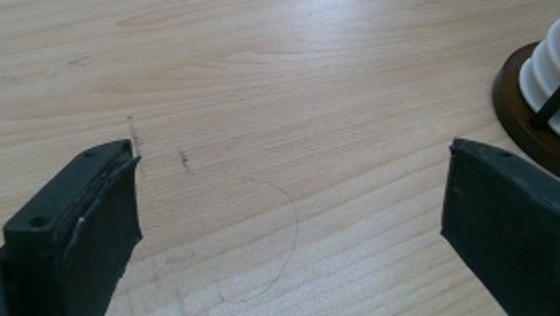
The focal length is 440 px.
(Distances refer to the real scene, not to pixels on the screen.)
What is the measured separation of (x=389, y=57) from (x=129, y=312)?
0.668ft

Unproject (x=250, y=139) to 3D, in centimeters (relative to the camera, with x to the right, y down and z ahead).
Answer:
(-1.6, -0.9, 22.6)

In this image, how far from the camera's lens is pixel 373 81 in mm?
259

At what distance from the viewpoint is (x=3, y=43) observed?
0.25m

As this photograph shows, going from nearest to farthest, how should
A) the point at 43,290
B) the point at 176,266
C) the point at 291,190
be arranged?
1. the point at 43,290
2. the point at 176,266
3. the point at 291,190

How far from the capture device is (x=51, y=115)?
22.3 centimetres

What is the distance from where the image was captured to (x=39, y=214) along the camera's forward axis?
0.221 ft

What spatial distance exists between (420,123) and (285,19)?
0.366ft

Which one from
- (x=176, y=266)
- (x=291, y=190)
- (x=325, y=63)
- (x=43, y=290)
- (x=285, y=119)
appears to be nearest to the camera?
(x=43, y=290)

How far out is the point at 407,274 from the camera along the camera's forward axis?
0.19 meters

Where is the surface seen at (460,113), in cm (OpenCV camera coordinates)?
(9.9, -2.5, 25.0)

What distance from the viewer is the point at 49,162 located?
207 millimetres

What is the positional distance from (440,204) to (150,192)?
5.39 inches

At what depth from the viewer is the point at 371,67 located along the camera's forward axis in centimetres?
26.6

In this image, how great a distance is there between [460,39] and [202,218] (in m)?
0.20

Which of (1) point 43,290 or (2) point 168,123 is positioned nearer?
(1) point 43,290

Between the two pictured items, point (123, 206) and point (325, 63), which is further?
point (325, 63)

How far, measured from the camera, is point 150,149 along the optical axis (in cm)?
21.6

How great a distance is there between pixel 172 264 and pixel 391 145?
12.5 centimetres

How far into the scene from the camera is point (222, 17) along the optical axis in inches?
11.14

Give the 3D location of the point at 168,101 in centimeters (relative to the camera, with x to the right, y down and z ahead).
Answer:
(-6.2, -3.1, 23.6)
